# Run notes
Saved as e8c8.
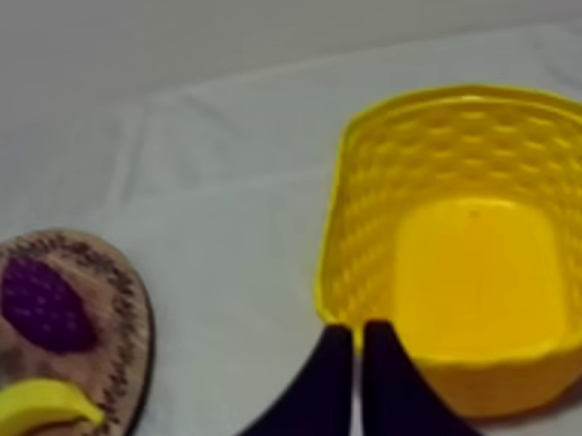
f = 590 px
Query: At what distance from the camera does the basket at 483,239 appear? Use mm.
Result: 437
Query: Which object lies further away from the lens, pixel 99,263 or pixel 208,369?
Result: pixel 99,263
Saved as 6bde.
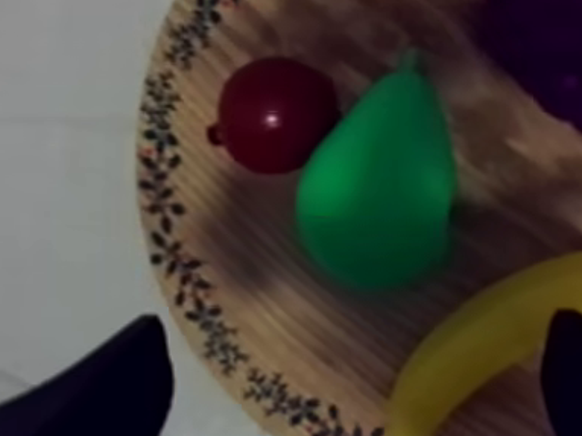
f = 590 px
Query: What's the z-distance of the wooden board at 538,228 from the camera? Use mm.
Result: 222
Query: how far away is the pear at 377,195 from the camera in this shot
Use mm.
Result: 195
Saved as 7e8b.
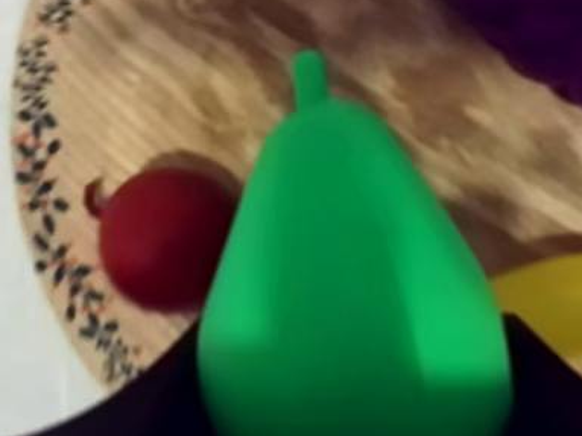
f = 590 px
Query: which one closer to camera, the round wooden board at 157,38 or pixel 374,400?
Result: pixel 374,400
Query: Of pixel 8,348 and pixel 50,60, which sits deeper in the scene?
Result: pixel 8,348
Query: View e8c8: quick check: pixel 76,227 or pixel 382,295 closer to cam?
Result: pixel 382,295
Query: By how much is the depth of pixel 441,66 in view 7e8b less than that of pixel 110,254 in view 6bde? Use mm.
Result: 130
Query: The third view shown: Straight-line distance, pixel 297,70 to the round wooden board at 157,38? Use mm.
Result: 54
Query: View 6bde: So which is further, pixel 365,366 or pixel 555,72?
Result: pixel 365,366
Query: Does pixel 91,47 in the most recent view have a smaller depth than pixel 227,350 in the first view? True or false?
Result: true
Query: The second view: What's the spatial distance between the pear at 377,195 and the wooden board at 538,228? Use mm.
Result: 76
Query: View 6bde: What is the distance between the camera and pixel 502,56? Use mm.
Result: 196
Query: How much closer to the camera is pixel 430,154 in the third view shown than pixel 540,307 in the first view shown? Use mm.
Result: 204
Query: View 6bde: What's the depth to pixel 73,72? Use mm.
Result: 301
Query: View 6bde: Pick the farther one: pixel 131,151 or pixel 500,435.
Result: pixel 131,151
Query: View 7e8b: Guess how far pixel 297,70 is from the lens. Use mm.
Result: 181
